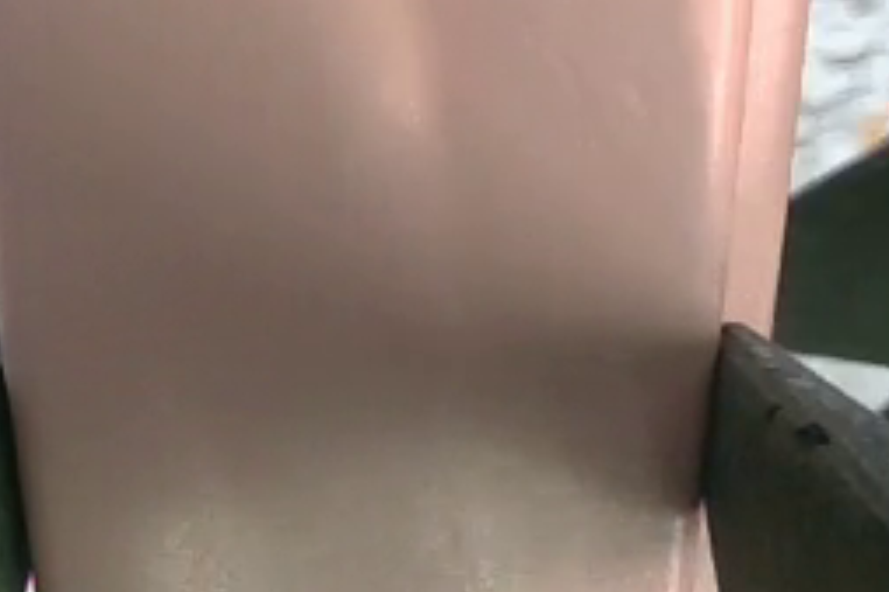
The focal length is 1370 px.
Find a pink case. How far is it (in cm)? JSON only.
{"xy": [362, 113], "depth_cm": 11.9}
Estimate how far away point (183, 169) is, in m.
0.118
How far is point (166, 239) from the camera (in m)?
0.120
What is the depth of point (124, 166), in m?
0.117
